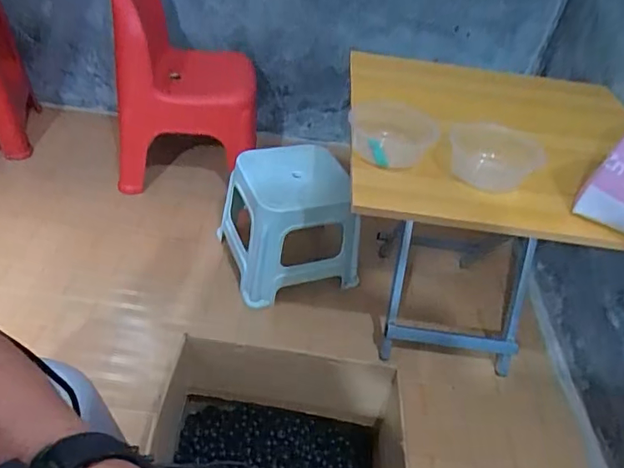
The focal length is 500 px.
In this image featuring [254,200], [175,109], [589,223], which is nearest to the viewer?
[589,223]

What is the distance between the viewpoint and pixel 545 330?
1.408m

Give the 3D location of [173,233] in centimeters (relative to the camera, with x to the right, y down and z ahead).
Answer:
(-39.0, -0.3, 139.2)

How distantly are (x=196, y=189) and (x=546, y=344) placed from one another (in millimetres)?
1071

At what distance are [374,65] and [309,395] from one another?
0.721 metres

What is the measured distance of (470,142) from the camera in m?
0.872

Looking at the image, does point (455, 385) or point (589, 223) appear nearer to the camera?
point (589, 223)

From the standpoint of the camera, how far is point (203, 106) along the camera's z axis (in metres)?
1.356

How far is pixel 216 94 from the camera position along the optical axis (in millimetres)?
1395

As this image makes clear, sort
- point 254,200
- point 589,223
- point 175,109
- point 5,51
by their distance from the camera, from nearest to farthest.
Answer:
point 589,223, point 254,200, point 175,109, point 5,51

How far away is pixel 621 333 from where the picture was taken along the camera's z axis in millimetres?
1090

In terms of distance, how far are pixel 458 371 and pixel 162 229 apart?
0.852 metres

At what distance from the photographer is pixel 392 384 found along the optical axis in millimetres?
853

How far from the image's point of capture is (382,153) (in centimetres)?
86.0

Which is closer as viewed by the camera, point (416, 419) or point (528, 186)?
point (528, 186)

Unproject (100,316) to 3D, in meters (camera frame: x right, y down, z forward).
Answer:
(-0.484, 0.188, 1.129)

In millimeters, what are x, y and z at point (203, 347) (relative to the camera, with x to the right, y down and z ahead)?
(-182, 188, 831)

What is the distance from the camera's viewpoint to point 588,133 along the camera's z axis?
112.6 centimetres

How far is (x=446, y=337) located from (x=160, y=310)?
0.643m

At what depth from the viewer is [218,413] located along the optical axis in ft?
3.105

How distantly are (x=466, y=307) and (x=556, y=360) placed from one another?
24.8 cm

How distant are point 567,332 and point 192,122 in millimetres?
1115

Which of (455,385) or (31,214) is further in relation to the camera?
(31,214)
